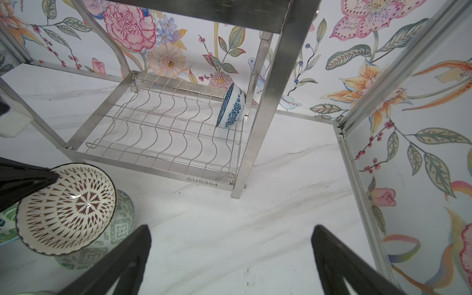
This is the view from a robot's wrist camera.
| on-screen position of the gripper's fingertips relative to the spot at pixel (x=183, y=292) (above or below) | above |
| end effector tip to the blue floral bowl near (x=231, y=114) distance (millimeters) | 319 |
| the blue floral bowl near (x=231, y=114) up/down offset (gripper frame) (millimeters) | down: 38 |
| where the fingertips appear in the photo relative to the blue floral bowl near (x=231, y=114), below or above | below |
